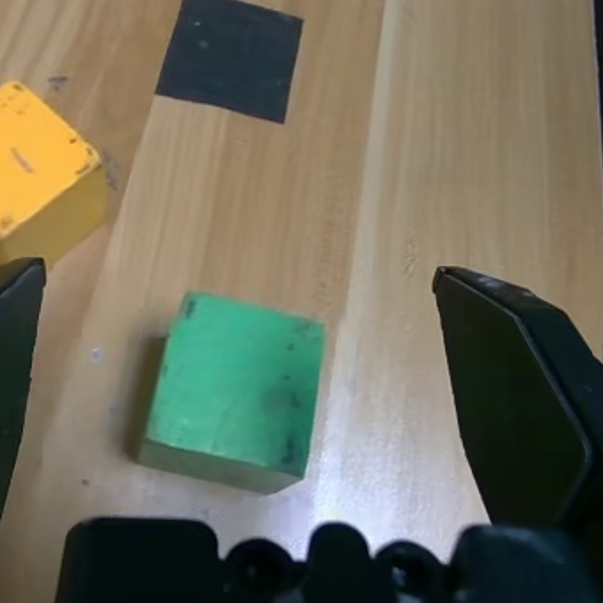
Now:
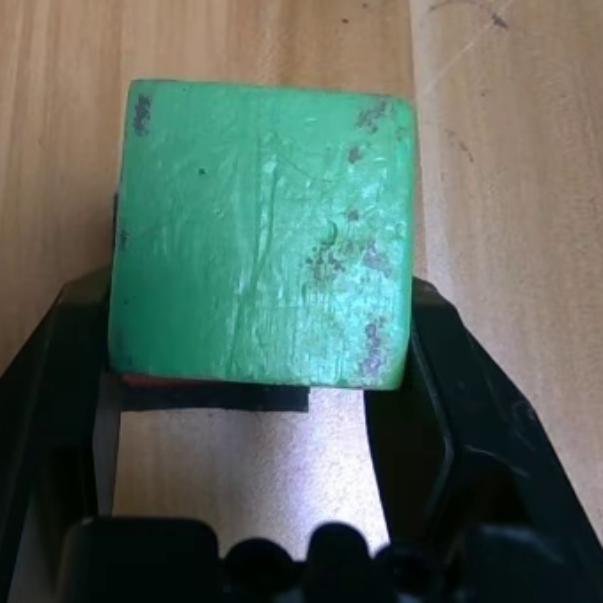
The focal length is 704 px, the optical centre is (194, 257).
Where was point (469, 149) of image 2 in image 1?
[415, 18]
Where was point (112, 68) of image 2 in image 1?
out of view
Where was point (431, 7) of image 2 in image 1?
out of view
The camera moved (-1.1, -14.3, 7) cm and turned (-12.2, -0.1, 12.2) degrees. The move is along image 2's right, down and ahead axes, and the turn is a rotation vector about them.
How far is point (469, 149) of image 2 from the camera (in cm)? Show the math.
Match in image 1: (415, 18)
Lens distortion: small
With the camera's turn undone = (415, 18) rotated by (12.2, 0.1, -12.2) degrees = (362, -213)
Disparity in y = -213 − 149 = -362 px
Pixels from centre = -213 − 257 = -470 px
Depth = (focal length × move down − pixels from centre × move ahead) ÷ disparity = (704 × (-14.3) − (-470) × 7) ÷ (-362) = (-10067.2 − (-3290)) ÷ (-362) = -6777.2 ÷ (-362) = 18.7 cm
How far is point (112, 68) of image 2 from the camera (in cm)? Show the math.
Match in image 1: out of view, so can't triangulate
Estimated depth ≈ 18.8 cm
